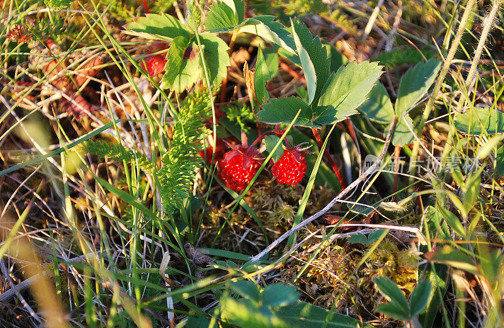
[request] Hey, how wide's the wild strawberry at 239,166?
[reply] 1.5 cm
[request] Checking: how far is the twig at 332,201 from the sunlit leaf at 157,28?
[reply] 7.9 cm
